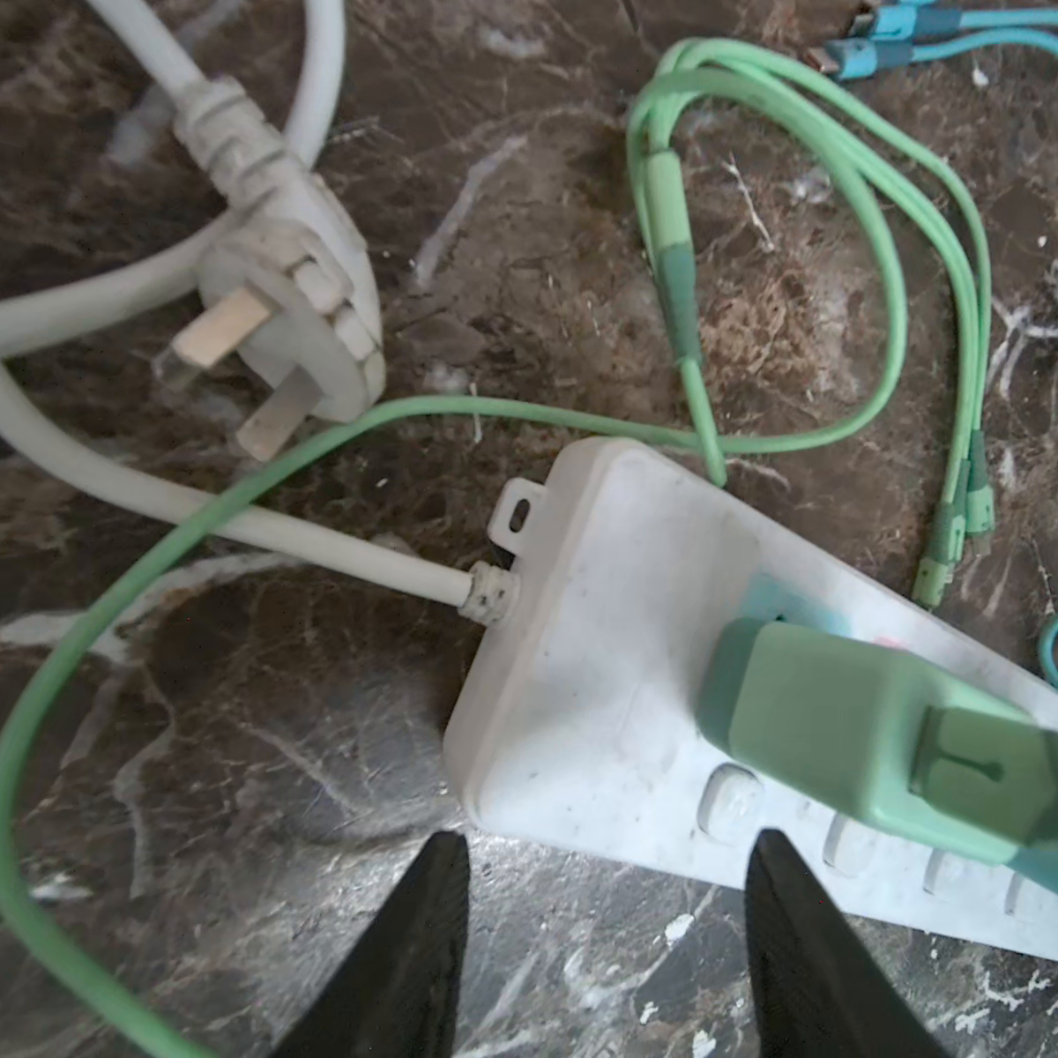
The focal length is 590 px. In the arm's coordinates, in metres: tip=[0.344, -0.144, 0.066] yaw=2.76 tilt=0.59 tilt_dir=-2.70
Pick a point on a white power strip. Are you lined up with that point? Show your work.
White power strip: pixel (581, 758)
Going straight down, the gripper lands at: (556, 794)
Gap right in the image: about 0.005 m
Gap up in the image: about 0.005 m
Image right, in the arm's axes = (cos(yaw), sin(yaw)) = (cos(2.76), sin(2.76)) = (-0.928, 0.372)
Image up, in the arm's axes = (-sin(yaw), cos(yaw)) = (-0.372, -0.928)
Move = gap right * image right + gap up * image up = 0.005 * (-0.928, 0.372) + 0.005 * (-0.372, -0.928) = (-0.007, -0.003) m
Goal = tip + move = (0.344, -0.144) + (-0.007, -0.003) = (0.337, -0.147) m
Length of the move = sqrt((-0.007)^2 + (-0.003)^2) = 0.008 m
Lined up (within 0.02 m)? 0.008 < 0.02, so yes
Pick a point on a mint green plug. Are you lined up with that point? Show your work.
Mint green plug: pixel (816, 703)
Going straight down, the gripper lands at: (556, 794)
Gap right in the image: about 0.040 m
Gap up in the image: about 0.019 m
Image right, in the arm's axes = (cos(yaw), sin(yaw)) = (cos(2.76), sin(2.76)) = (-0.928, 0.372)
Image up, in the arm's axes = (-sin(yaw), cos(yaw)) = (-0.372, -0.928)
Move = gap right * image right + gap up * image up = 0.040 * (-0.928, 0.372) + 0.019 * (-0.372, -0.928) = (-0.044, -0.003) m
Goal = tip + move = (0.344, -0.144) + (-0.044, -0.003) = (0.300, -0.147) m
Length of the move = sqrt((-0.044)^2 + (-0.003)^2) = 0.044 m
Lined up (within 0.02 m)? 0.044 >= 0.02, so no
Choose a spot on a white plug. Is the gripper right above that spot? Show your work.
White plug: pixel (287, 284)
Going straight down, the gripper lands at: (556, 794)
Gap right in the image: about -0.044 m
Gap up in the image: about 0.087 m
Image right, in the arm's axes = (cos(yaw), sin(yaw)) = (cos(2.76), sin(2.76)) = (-0.928, 0.372)
Image up, in the arm's axes = (-sin(yaw), cos(yaw)) = (-0.372, -0.928)
Move = gap right * image right + gap up * image up = -0.044 * (-0.928, 0.372) + 0.087 * (-0.372, -0.928) = (0.008, -0.097) m
Goal = tip + move = (0.344, -0.144) + (0.008, -0.097) = (0.352, -0.241) m
Length of the move = sqrt(0.008^2 + (-0.097)^2) = 0.097 m
Lined up (within 0.02 m)? 0.097 >= 0.02, so no
